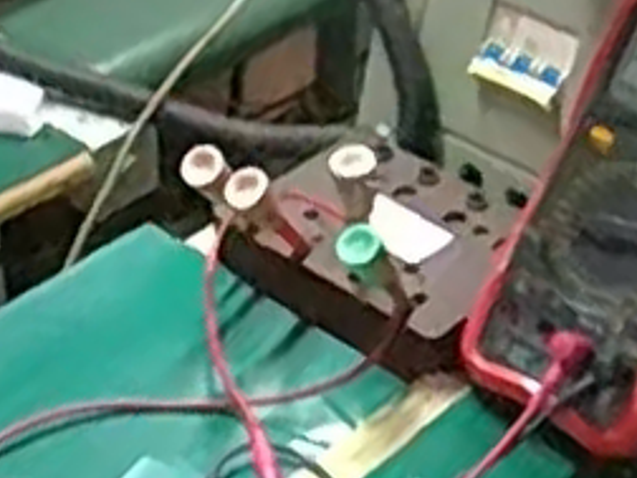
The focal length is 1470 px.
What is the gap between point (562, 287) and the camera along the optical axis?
632mm

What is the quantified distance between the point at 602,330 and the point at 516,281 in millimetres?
46

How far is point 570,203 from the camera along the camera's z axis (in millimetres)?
638

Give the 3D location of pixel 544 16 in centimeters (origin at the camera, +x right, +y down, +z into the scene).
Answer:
(11.4, -11.2, 73.8)

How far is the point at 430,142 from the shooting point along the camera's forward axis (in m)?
0.792

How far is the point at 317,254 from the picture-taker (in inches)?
27.38

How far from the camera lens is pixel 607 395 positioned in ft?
2.004

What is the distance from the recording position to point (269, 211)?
2.308ft

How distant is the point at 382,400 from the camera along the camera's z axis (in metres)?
0.658

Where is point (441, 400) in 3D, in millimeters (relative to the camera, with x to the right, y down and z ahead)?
(54, 71, 650)

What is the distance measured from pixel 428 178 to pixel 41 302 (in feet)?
0.672

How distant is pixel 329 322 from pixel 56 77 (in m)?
0.310

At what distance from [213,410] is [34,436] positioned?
7.7 cm

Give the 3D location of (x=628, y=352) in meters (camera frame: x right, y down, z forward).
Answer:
(0.129, 0.047, 0.609)

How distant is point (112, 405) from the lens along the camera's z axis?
65.1 centimetres

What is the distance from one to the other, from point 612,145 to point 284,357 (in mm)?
181

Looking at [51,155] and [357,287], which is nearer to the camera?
[357,287]

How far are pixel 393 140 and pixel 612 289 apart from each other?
0.201 metres

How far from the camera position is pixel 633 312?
0.613 meters
